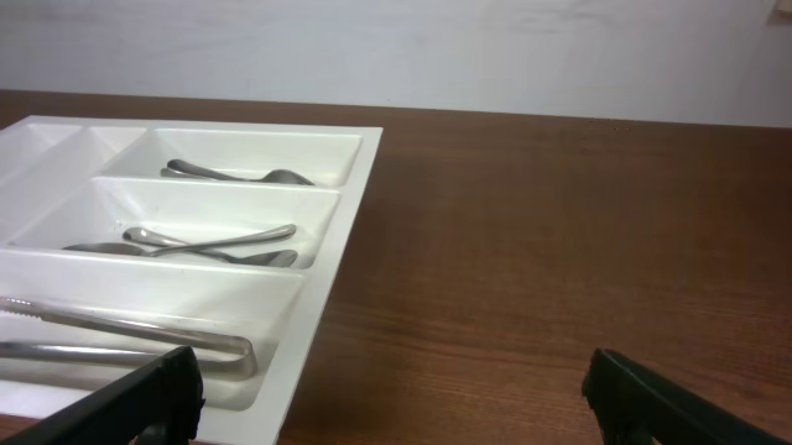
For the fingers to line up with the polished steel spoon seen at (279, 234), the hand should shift 4.1 in left.
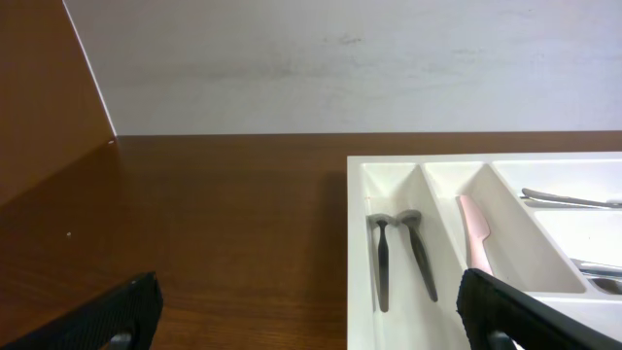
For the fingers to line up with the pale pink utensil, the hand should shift 7.2 in right.
